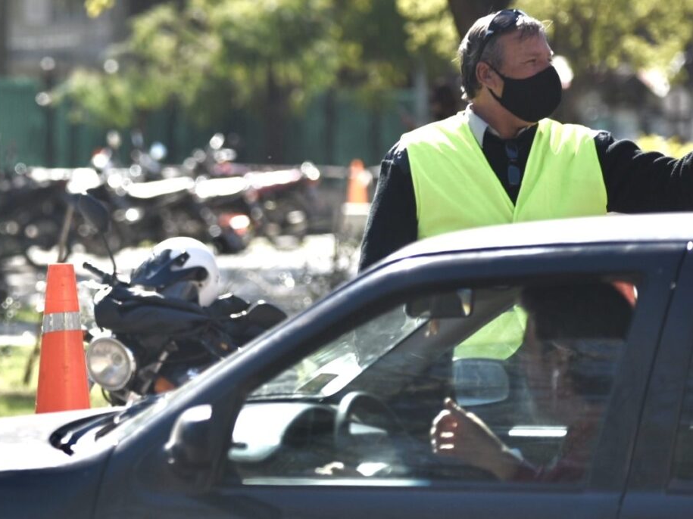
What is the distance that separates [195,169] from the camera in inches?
1494

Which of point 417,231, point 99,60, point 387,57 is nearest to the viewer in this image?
point 417,231

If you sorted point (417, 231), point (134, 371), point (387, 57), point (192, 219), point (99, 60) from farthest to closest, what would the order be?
point (99, 60) → point (387, 57) → point (192, 219) → point (134, 371) → point (417, 231)

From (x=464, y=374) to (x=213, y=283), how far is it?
5.86 meters

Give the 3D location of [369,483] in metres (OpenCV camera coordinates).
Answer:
(0.05, 0.45, 5.98)

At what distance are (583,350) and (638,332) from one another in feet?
0.61

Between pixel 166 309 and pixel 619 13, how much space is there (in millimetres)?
24536

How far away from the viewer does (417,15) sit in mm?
33966

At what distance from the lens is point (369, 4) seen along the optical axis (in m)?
40.3

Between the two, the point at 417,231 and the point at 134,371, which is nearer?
the point at 417,231

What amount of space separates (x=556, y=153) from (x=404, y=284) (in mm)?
2566

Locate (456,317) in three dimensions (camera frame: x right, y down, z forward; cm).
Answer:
(23, 12, 617)

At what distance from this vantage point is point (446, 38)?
116ft

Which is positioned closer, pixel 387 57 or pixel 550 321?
pixel 550 321

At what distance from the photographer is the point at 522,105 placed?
8.69 metres

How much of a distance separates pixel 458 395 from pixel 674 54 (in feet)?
106

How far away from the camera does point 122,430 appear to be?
259 inches

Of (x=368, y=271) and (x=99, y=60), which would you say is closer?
(x=368, y=271)

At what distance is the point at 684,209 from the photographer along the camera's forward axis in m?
8.84

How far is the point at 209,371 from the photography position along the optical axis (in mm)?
6290

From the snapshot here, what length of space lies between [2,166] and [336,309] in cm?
3050

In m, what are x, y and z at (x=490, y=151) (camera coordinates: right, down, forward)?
(0.42, -0.32, 8.68)

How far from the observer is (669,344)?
577cm
